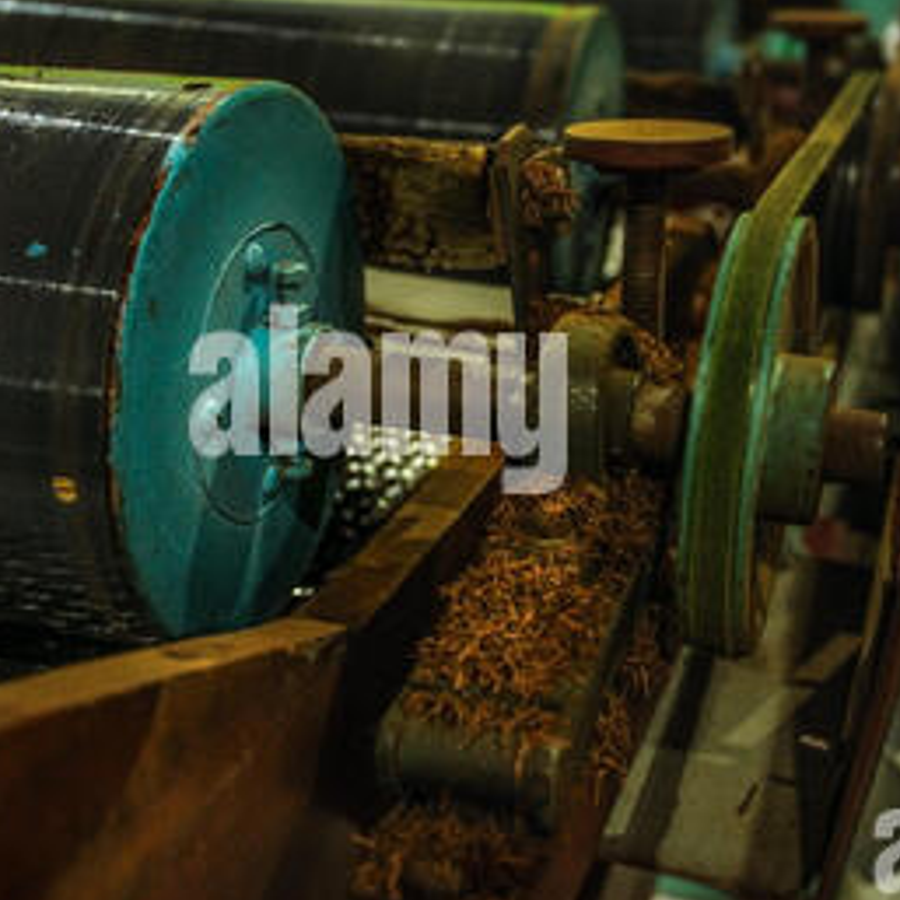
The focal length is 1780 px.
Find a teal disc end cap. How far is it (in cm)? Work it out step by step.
Pixel: (229, 288)
Endpoints: (187, 632), (264, 85)
Apparent span = √((264 - 187)² + (632 - 85)²) = 552 px
Actual span ≈ 37.8 cm
Distance from the camera = focal length · actual span / apparent span = 1780 · 37.8 / 552 = 121.9 cm
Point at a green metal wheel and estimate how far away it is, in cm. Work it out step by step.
Pixel: (751, 432)
Endpoints: (719, 653), (782, 225)
Apparent span = √((782 - 719)² + (653 - 225)²) = 433 px
Actual span ≈ 27.9 cm
Distance from the camera = focal length · actual span / apparent span = 1780 · 27.9 / 433 = 114.7 cm
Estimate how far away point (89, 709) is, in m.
0.996
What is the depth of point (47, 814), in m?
0.984
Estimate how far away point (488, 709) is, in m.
1.178
